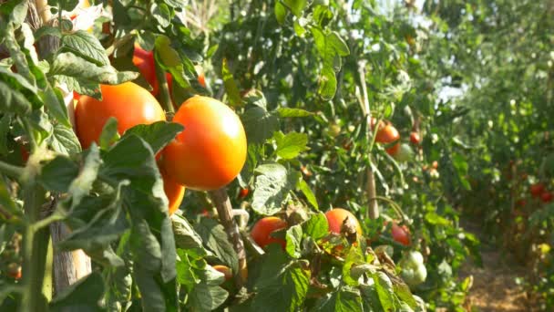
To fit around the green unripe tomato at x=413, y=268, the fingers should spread 0.051 meters.
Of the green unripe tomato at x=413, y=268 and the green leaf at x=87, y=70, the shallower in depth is the green leaf.
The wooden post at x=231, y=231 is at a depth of 0.933 meters.
